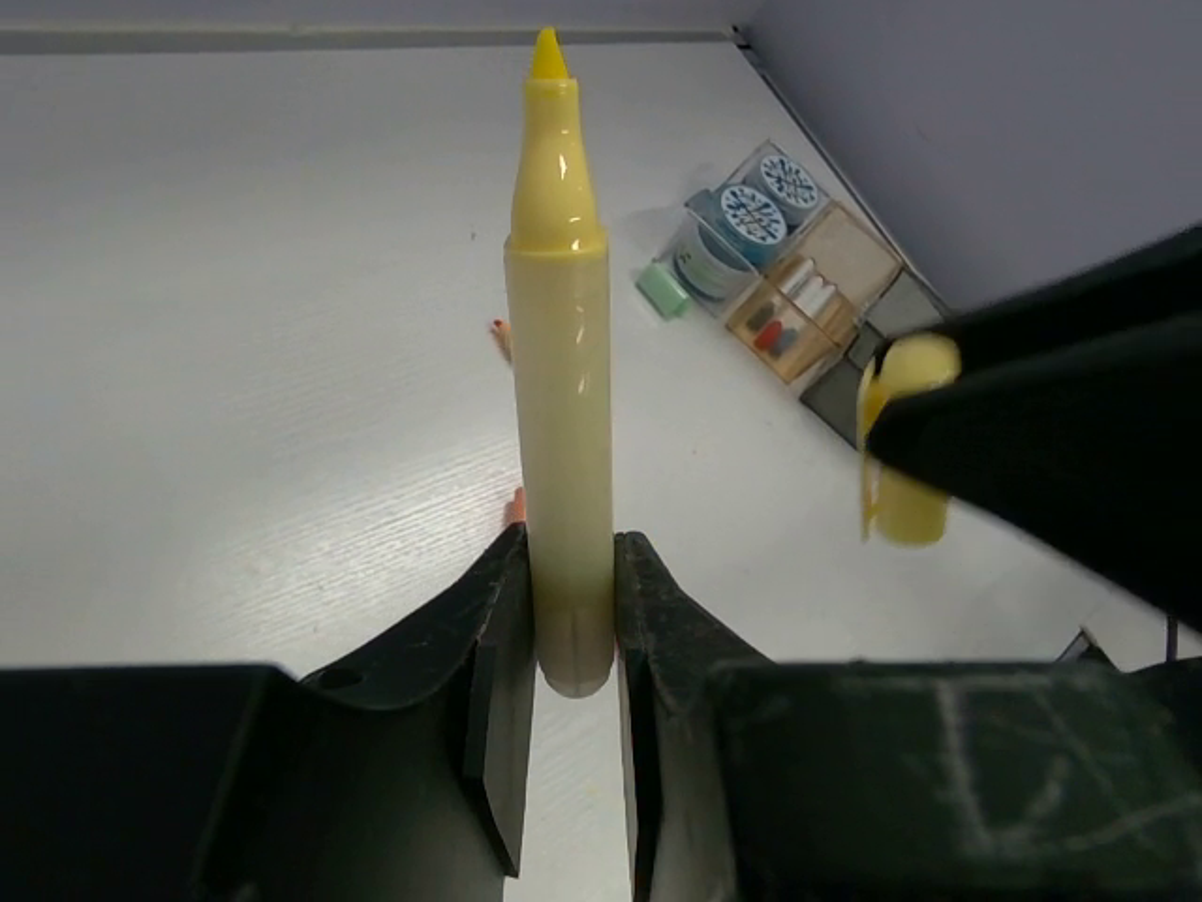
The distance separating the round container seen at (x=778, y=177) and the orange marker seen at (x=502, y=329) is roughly 278 mm.
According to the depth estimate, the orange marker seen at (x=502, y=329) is 503 mm from the camera.
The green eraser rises 21 mm from the table.
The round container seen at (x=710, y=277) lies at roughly 584 mm from the camera.
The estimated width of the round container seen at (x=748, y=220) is 64 mm.
